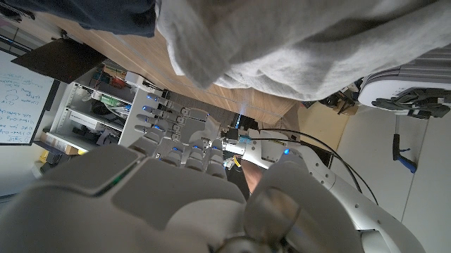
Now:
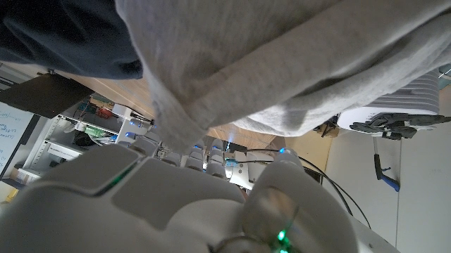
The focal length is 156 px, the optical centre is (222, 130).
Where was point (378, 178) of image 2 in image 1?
[394, 158]
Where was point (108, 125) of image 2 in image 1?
[122, 95]
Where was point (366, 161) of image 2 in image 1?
[383, 142]
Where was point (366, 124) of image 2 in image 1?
[392, 100]
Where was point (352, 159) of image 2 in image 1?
[368, 139]
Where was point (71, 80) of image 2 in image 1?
[84, 45]
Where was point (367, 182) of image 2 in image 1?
[381, 162]
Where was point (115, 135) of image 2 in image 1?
[129, 105]
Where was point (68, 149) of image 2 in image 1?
[87, 117]
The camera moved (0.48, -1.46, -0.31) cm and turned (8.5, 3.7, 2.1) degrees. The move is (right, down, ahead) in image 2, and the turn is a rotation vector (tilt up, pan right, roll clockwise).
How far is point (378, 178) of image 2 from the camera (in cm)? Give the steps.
Same point in image 1: (394, 158)
Lens distortion: small
With the camera's turn undone = (394, 158) rotated by (-8.5, -3.7, -2.1) degrees = (380, 174)
Shift in y = 174 - 178 = -4 px, too small to triangulate
Depth by eye ≈ 94.7 cm
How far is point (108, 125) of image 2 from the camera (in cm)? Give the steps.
Same point in image 1: (122, 95)
Lens distortion: small
With the camera's turn undone = (122, 95) rotated by (-8.5, -3.7, -2.1) degrees = (109, 122)
Shift in y = 122 - 125 = -3 px, too small to triangulate
Depth by eye ≈ 191.2 cm
